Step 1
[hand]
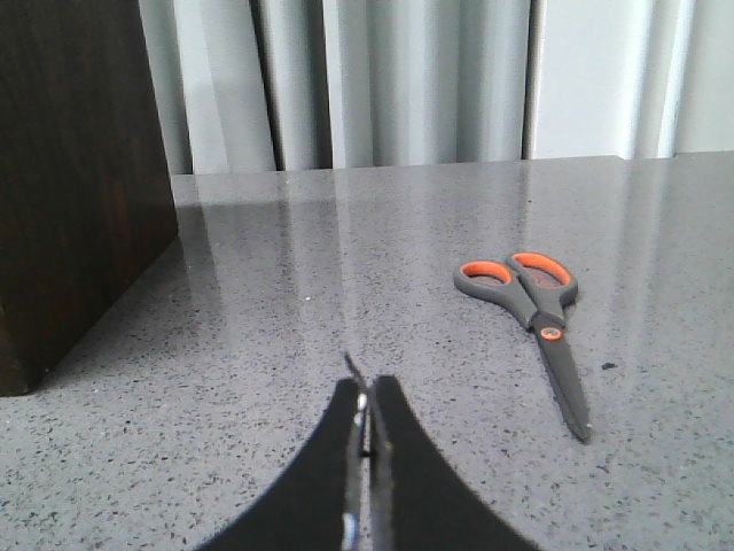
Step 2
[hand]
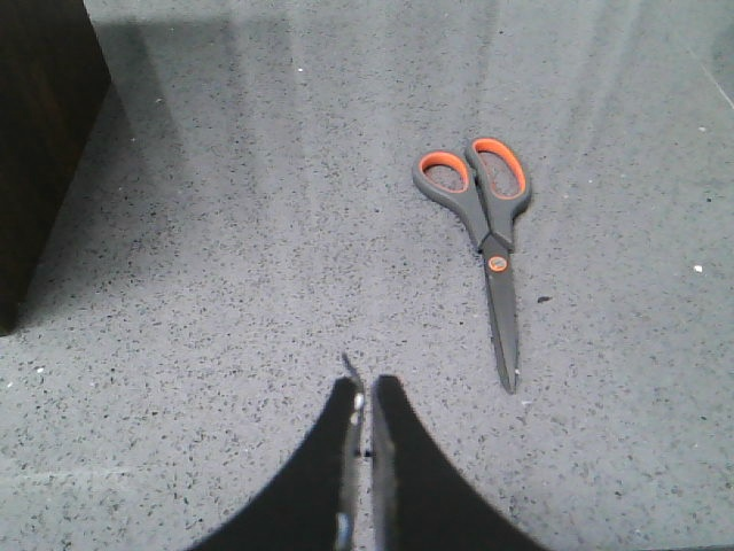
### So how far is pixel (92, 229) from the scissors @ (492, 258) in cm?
They're about 25.6 centimeters apart.

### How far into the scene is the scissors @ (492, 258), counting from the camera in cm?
Roughly 33.9 centimeters from the viewpoint.

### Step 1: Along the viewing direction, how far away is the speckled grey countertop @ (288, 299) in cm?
Around 38.8 centimeters.

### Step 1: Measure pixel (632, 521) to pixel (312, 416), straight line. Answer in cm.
Somewhere around 13.9 centimeters.

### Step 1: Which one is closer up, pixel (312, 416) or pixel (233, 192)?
Should be pixel (312, 416).

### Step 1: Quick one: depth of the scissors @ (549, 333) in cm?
That's 31.1 centimeters.

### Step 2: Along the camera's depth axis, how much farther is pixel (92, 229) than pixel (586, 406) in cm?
Around 7.8 centimeters, I think.

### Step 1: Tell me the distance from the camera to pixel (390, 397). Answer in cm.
It's 10.3 centimeters away.

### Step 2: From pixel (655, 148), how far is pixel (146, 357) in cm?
37.7 centimeters or so.

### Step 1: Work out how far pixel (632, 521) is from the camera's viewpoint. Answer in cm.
It's 20.4 centimeters away.

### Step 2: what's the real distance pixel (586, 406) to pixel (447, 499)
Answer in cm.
Roughly 24.1 centimeters.

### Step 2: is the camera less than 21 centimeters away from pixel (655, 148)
No

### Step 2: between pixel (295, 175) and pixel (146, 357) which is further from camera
I'd go with pixel (295, 175).

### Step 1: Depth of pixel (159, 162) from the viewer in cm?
The depth is 48.0 centimeters.

